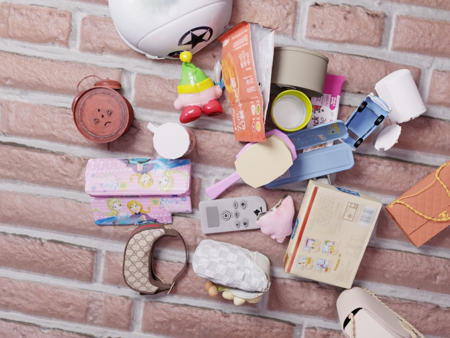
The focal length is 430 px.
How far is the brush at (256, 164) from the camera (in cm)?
91.2
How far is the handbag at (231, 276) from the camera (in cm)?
93.6
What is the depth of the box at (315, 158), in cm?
92.0
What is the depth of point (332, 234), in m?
0.906
